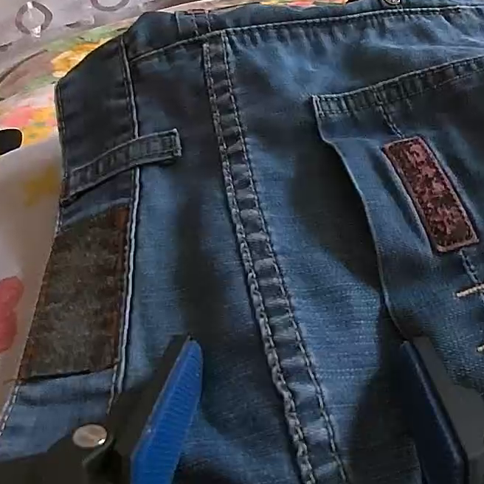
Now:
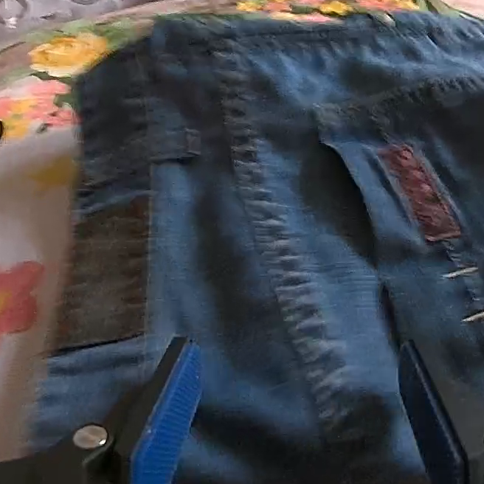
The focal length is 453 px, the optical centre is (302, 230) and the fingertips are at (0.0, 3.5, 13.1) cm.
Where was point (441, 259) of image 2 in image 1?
[454, 273]
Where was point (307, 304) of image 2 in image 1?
[292, 338]
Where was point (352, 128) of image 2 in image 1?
[354, 121]
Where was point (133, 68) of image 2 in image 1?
[117, 67]
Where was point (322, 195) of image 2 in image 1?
[318, 201]
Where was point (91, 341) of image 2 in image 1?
[61, 370]
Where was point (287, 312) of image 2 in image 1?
[270, 348]
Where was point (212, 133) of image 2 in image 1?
[199, 132]
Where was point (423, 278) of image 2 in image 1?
[433, 298]
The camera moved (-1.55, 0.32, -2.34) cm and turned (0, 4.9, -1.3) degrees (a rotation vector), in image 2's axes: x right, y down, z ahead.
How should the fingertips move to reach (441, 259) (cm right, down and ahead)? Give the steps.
Match in image 1: (454, 273)
Lens distortion: small
Corrected for the turn = (454, 273) rotated by (0, -4.9, 1.3) degrees = (411, 275)
Shift in x = 411 - 441 = -30 px
Pixels from centre = 411 - 302 = 109 px
Depth = (focal length * move right - pixels from centre * move ahead) / shift = (453 * (-1.55) - 109 * (-2.34)) / (-30) = (-702.15 - (-255.06)) / (-30) = -447.09 / (-30) = 14.9 cm
Right of the camera = (x - centre x) * depth / focal length = (441 - 302) * 14.9 / 453 = 4.6 cm
Down from the camera = (y - centre y) * depth / focal length = (259 - 230) * 14.9 / 453 = 1.0 cm
From the fingertips = (right, down, depth) - fingertips = (4.6, 1.0, 14.9) - (0.0, 3.5, 13.1) = (4.6, -2.5, 1.8) cm
If I closed now, would that point be between the fingertips? no
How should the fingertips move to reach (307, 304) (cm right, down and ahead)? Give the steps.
Match in image 1: (292, 338)
Lens distortion: small
Corrected for the turn = (292, 338) rotated by (0, -4.9, 1.3) degrees = (251, 338)
Shift in x = 251 - 307 = -56 px
Pixels from centre = 251 - 302 = -51 px
Depth = (focal length * move right - pixels from centre * move ahead) / shift = (453 * (-1.55) - (-51) * (-2.34)) / (-56) = (-702.15 - 119.34) / (-56) = -821.49 / (-56) = 14.7 cm
Right of the camera = (x - centre x) * depth / focal length = (307 - 302) * 14.7 / 453 = 0.2 cm
Down from the camera = (y - centre y) * depth / focal length = (304 - 230) * 14.7 / 453 = 2.4 cm
From the fingertips = (right, down, depth) - fingertips = (0.2, 2.4, 14.7) - (0.0, 3.5, 13.1) = (0.2, -1.1, 1.6) cm
If I closed now, would that point be between the fingertips? no
